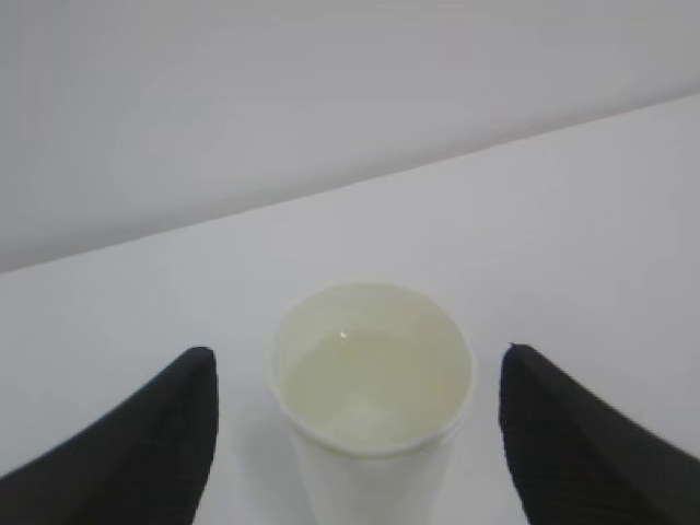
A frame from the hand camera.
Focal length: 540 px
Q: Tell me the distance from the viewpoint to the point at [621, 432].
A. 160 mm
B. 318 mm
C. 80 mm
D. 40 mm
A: C
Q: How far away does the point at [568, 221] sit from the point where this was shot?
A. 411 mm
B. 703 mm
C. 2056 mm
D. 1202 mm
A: A
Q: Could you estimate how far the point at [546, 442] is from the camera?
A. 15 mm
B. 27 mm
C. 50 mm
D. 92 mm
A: D
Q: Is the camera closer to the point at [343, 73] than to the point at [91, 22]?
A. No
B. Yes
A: A
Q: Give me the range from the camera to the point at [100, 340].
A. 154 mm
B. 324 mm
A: B
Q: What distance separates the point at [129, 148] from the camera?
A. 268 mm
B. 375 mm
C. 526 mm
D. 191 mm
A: B
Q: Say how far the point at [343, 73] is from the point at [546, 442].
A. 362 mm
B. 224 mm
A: A
